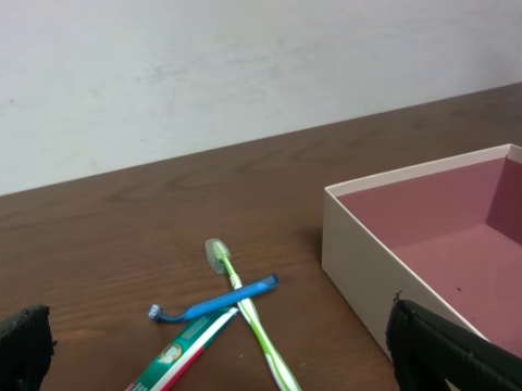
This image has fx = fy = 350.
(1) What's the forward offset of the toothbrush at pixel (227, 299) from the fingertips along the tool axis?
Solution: Around 0.170m.
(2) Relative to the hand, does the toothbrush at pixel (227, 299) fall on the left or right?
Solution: Right.
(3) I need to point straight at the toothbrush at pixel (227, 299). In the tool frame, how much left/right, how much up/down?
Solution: 0.013m to the right / 0.147m down.
